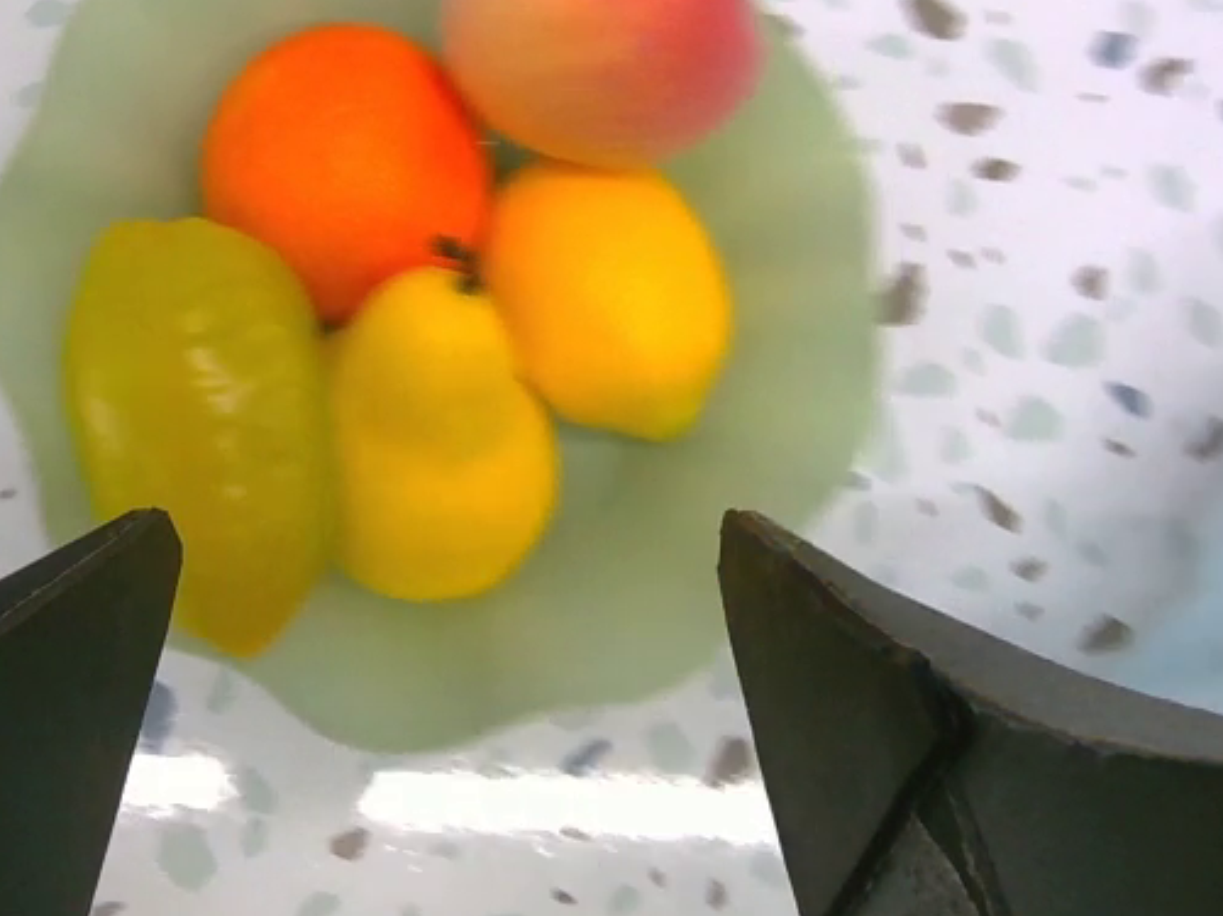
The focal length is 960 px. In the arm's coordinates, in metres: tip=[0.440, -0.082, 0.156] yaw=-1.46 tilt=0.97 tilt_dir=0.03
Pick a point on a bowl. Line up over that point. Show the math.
Bowl: at (609, 619)
Where the gripper would land: (417, 514)
Error right in the picture ≈ 0.051 m
Error up in the picture ≈ -0.028 m
Picture right, in the arm's axes = (cos(yaw), sin(yaw)) = (cos(-1.46), sin(-1.46)) = (0.111, -0.994)
Picture up, in the arm's axes = (-sin(yaw), cos(yaw)) = (0.994, 0.111)
Move = error right × picture right + error up × picture up = 0.051 × (0.111, -0.994) + (-0.028) × (0.994, 0.111) = (-0.022, -0.054) m
New position = tip + move = (0.440, -0.082) + (-0.022, -0.054) = (0.418, -0.136) m
Length of the move = √((-0.022)² + (-0.054)²) = 0.058 m
Lined up already (within 0.02 m)? 0.058 ≥ 0.02, so no
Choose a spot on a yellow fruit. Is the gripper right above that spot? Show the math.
Yellow fruit: at (445, 438)
Where the gripper would land: (417, 514)
Error right in the picture ≈ 0.006 m
Error up in the picture ≈ 0.017 m
Picture right, in the arm's axes = (cos(yaw), sin(yaw)) = (cos(-1.46), sin(-1.46)) = (0.111, -0.994)
Picture up, in the arm's axes = (-sin(yaw), cos(yaw)) = (0.994, 0.111)
Move = error right × picture right + error up × picture up = 0.006 × (0.111, -0.994) + 0.017 × (0.994, 0.111) = (0.018, -0.004) m
New position = tip + move = (0.440, -0.082) + (0.018, -0.004) = (0.458, -0.086) m
Length of the move = √(0.018² + (-0.004)²) = 0.018 m
Lined up (within 0.02 m)? 0.018 < 0.02, so yes
